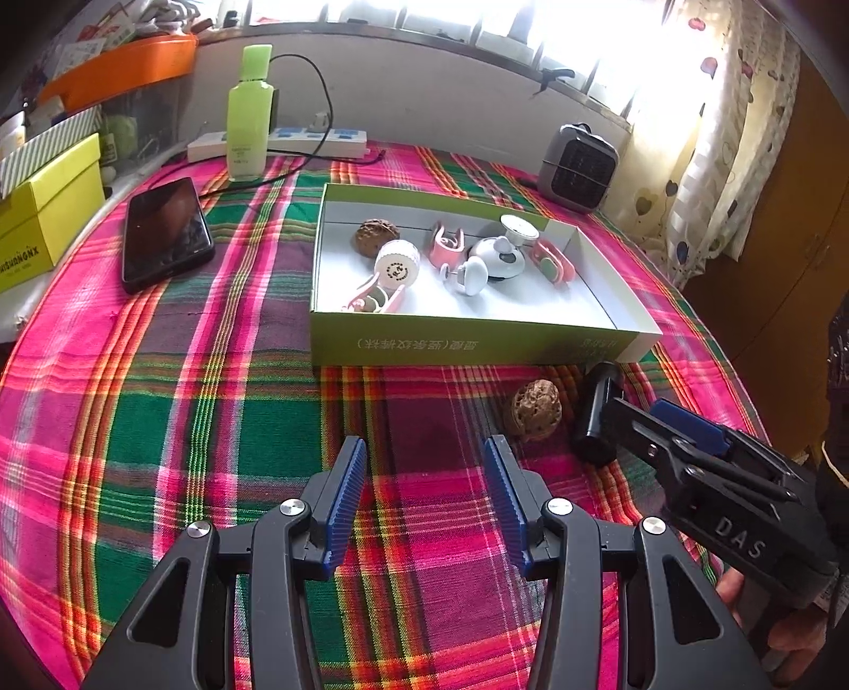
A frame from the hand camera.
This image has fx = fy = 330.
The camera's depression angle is 46°.
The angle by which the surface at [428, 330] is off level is 88°.
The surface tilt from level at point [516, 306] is 1°.
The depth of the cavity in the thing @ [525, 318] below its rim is 0.04 metres.
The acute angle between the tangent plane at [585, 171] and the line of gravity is 6°.
